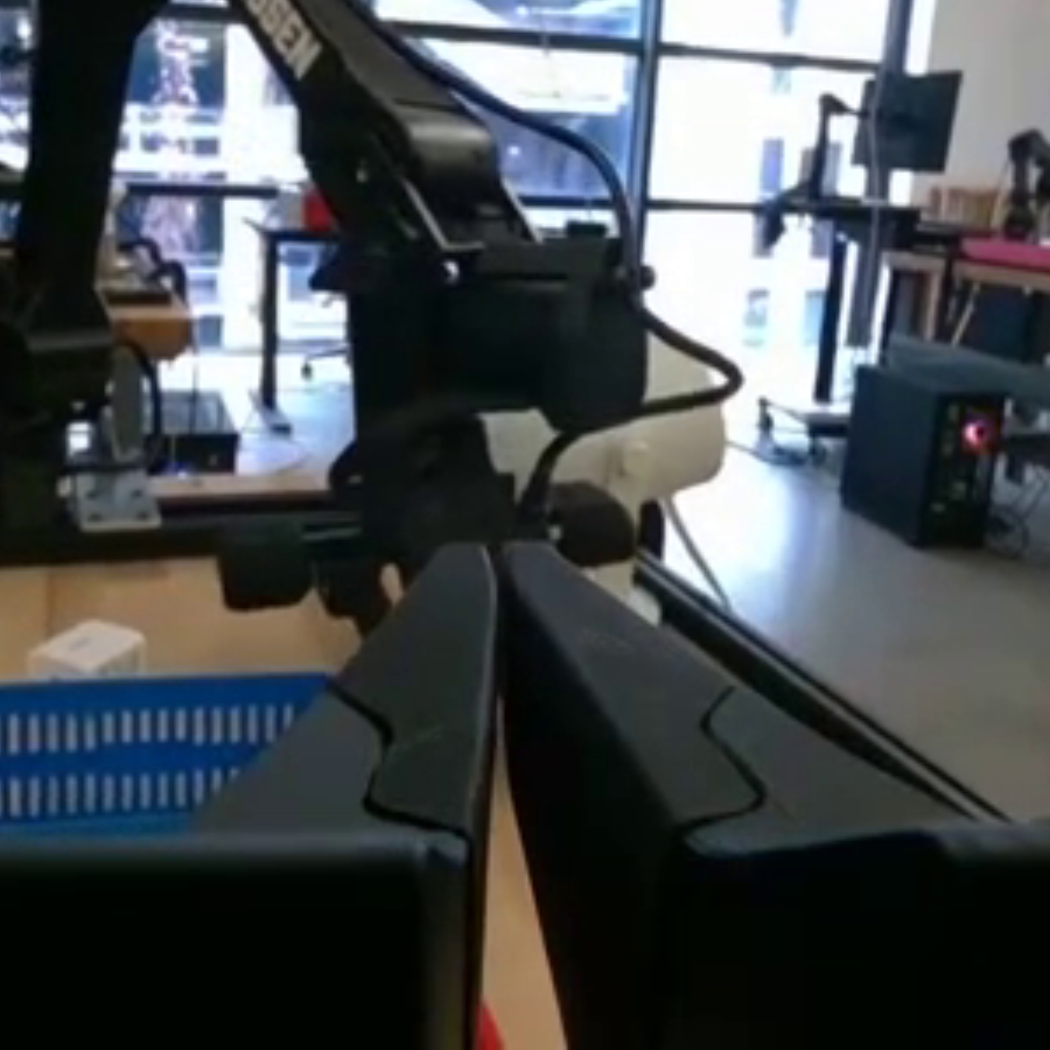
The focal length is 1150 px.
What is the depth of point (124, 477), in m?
0.776
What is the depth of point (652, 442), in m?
0.618
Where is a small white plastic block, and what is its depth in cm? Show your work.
Location: (99, 649)
Endpoints: (36, 649), (145, 649)
Apparent span = 145 − 36 = 109 px
Physical span ≈ 5.0 cm
Depth = focal length × physical span ÷ apparent span = 1150 × 5.0 ÷ 109 = 52.8 cm
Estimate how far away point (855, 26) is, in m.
4.619
